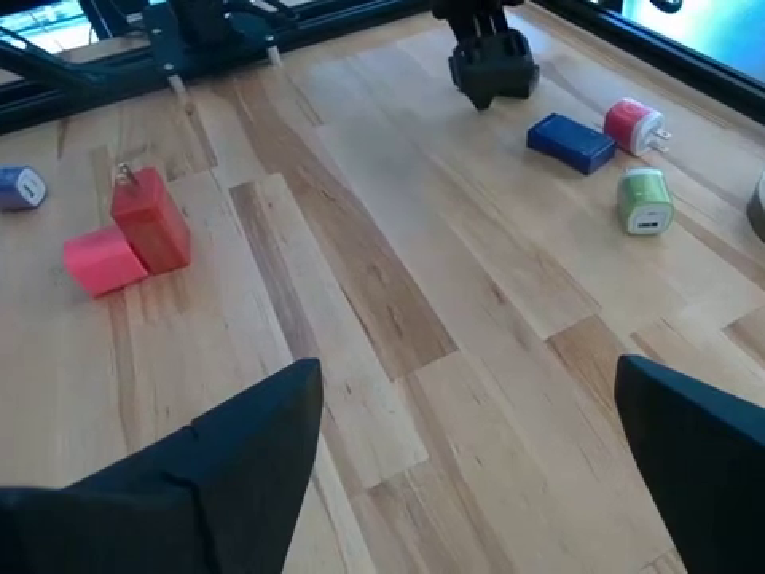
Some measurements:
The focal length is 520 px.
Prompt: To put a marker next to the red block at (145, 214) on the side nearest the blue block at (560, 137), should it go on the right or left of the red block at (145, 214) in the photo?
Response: right

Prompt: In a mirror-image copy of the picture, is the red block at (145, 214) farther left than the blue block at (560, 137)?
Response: no

